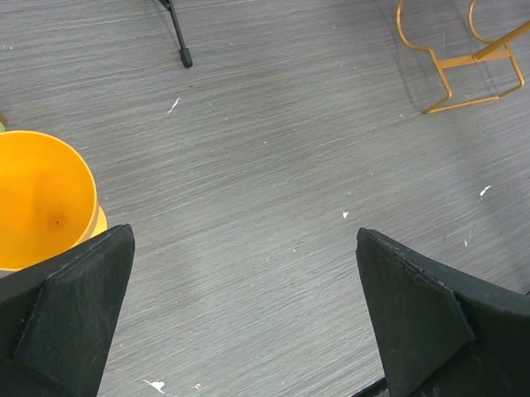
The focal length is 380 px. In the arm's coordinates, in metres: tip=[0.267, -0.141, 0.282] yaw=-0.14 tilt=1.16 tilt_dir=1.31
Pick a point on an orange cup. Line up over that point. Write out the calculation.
Orange cup: at (19, 211)
Where the gripper would land: (173, 271)
Gap right in the image ≈ -0.128 m
Gap up in the image ≈ 0.039 m
Image right, in the arm's axes = (cos(yaw), sin(yaw)) = (cos(-0.14), sin(-0.14)) = (0.990, -0.140)
Image up, in the arm's axes = (-sin(yaw), cos(yaw)) = (0.140, 0.990)
Move = gap right × image right + gap up × image up = -0.128 × (0.990, -0.140) + 0.039 × (0.140, 0.990) = (-0.121, 0.057) m
Target = tip + move = (0.267, -0.141) + (-0.121, 0.057) = (0.146, -0.084) m
Length of the move = √((-0.121)² + 0.057²) = 0.134 m
Lined up to begin with (within 0.02 m)? 0.134 ≥ 0.02, so no
